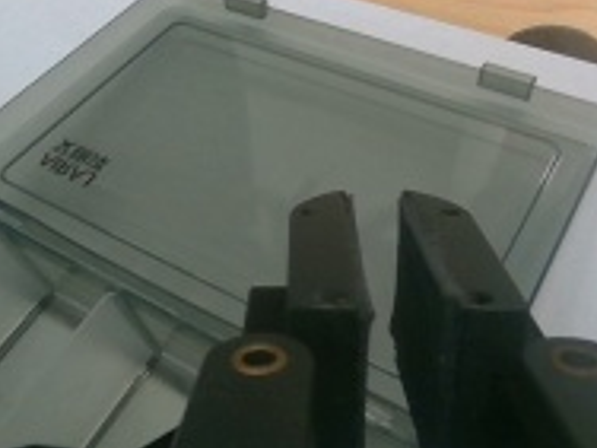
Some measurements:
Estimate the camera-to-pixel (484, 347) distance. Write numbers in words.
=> Seventy-five millimetres.
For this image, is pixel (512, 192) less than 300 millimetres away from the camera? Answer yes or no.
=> Yes.
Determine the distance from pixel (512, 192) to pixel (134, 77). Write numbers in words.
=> One hundred sixty-eight millimetres.
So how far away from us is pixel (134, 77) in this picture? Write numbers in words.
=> Three hundred four millimetres.
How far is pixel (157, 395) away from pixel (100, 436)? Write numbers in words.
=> Twenty millimetres.
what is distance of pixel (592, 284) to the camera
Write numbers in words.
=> Two hundred eighteen millimetres.
